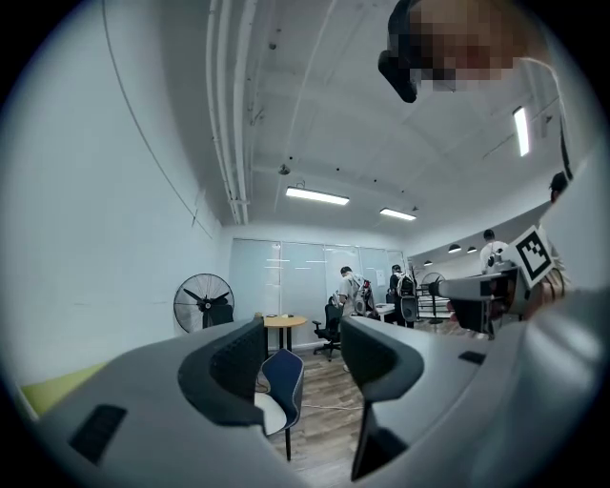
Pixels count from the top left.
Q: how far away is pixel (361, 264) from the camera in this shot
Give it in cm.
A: Approximately 420.6cm.
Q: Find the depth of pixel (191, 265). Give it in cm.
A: The camera is 176.0cm from pixel (191, 265).
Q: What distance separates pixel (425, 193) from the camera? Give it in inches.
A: Pixel (425, 193) sits about 163.2in away.
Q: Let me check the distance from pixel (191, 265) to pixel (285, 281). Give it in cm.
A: Straight line: 213.7cm.
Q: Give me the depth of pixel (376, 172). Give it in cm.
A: Its depth is about 353.5cm.
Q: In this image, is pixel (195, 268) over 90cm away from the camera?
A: Yes.
